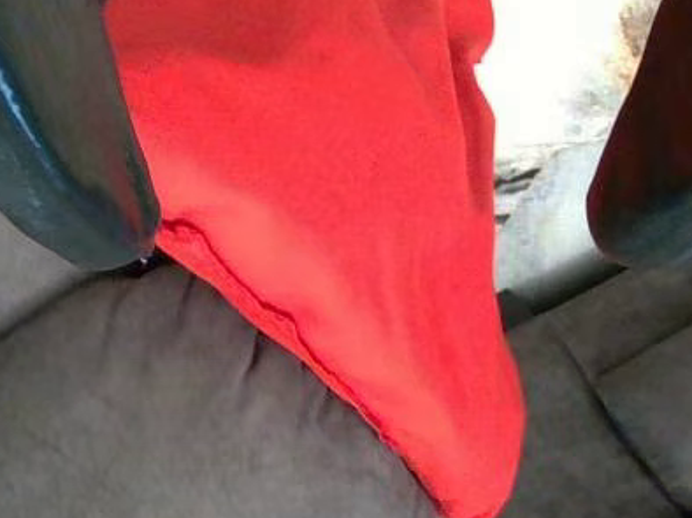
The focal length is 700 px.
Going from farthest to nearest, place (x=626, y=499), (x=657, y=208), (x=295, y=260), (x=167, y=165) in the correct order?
(x=626, y=499)
(x=295, y=260)
(x=167, y=165)
(x=657, y=208)

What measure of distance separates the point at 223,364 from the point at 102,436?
0.054 meters

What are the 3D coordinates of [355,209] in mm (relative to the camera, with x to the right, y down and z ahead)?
(4, -18, 252)

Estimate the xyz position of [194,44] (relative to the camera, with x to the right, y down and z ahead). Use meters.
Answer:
(-0.051, -0.072, 0.233)

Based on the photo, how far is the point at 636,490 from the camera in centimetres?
86.7

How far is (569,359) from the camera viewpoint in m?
0.990

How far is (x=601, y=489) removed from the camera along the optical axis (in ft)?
2.891

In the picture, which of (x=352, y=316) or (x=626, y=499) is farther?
(x=626, y=499)

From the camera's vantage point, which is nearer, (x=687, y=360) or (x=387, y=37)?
(x=387, y=37)

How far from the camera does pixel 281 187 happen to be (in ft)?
0.744

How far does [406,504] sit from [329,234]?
6.42 inches

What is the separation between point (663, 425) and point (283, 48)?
31.69 inches

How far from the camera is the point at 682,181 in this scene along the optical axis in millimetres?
78

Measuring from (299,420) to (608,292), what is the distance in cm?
84.3

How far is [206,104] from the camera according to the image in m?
0.215

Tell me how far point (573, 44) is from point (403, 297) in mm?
672

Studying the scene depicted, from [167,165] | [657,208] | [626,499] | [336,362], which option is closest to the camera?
[657,208]

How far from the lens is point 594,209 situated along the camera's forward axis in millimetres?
100

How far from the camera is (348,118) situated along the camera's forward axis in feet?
0.846

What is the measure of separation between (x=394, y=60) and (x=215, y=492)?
193 millimetres

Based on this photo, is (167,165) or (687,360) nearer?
(167,165)

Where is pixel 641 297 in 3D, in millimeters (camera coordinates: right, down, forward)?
(430, 57, 1003)

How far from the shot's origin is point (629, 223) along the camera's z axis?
90 millimetres
